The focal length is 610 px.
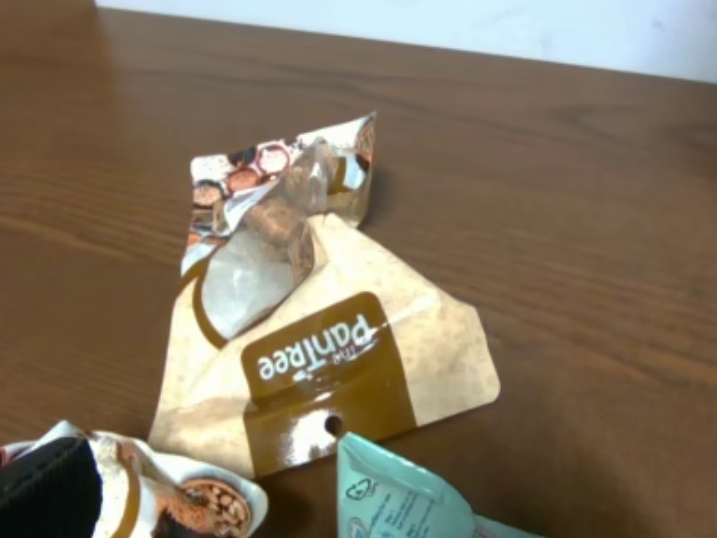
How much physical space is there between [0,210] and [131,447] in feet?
0.860

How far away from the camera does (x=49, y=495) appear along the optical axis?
0.273 ft

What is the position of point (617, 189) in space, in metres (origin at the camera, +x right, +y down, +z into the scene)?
(0.174, -0.053, 0.399)

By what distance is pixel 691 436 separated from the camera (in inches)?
10.29

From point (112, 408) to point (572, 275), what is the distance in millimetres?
249

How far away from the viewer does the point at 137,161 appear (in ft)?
1.454

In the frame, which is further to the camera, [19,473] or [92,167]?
[92,167]

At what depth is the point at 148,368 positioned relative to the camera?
11.90 inches

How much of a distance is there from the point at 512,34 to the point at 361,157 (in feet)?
0.964

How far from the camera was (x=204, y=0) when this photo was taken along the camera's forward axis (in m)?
0.639

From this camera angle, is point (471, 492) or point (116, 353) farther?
point (116, 353)

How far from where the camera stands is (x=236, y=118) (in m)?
0.487

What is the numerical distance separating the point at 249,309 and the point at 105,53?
40.7 cm

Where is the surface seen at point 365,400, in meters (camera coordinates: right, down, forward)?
(0.003, 0.055, 0.256)

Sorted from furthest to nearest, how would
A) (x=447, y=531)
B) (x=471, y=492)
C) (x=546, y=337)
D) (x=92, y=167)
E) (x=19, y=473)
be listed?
(x=92, y=167) > (x=546, y=337) > (x=471, y=492) > (x=447, y=531) > (x=19, y=473)

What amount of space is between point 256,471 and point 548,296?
0.179 meters

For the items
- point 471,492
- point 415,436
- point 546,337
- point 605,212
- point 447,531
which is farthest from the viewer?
point 605,212

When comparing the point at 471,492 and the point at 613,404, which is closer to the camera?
the point at 471,492

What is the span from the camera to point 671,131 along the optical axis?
453mm

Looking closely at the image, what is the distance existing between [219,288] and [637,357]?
0.217 meters

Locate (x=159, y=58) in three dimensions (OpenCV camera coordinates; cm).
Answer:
(-18.7, -19.9, 57.7)

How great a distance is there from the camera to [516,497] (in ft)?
0.804

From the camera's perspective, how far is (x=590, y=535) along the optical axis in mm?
232
